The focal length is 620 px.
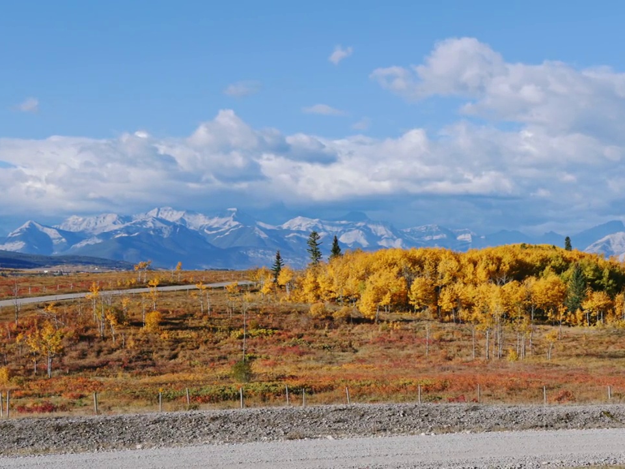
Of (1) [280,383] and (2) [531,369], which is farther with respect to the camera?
(2) [531,369]

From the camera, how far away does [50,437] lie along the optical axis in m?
30.5

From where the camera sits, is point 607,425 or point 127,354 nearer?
point 607,425

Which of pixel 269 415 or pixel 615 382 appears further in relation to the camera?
pixel 615 382

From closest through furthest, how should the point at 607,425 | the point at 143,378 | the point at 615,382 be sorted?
the point at 607,425 → the point at 615,382 → the point at 143,378

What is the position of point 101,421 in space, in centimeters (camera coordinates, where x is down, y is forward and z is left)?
(970, 3282, 1090)

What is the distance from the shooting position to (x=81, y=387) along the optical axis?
5612cm

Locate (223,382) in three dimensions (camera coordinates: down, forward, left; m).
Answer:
(13.46, 57.24, 8.05)

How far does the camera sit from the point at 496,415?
3290cm

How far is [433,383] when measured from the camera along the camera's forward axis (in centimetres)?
5015

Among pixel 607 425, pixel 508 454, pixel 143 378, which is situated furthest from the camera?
pixel 143 378

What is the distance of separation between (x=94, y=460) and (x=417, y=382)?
30426 millimetres

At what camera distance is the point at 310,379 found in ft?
183

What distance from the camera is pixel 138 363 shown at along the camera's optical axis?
72115mm

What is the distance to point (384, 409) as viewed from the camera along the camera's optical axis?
34.9 m

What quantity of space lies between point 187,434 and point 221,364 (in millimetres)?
42923

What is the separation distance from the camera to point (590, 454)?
25079 millimetres

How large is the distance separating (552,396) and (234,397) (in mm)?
23433

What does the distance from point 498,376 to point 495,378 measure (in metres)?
3.60

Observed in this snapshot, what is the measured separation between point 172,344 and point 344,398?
41.7 m

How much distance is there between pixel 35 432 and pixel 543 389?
32270mm

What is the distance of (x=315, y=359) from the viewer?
251 ft

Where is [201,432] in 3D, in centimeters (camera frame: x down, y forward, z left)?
(968, 3068, 539)
